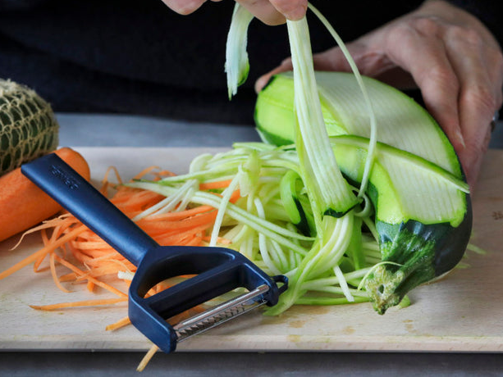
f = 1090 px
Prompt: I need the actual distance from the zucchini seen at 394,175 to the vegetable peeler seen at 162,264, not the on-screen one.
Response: The distance is about 13.7 cm.

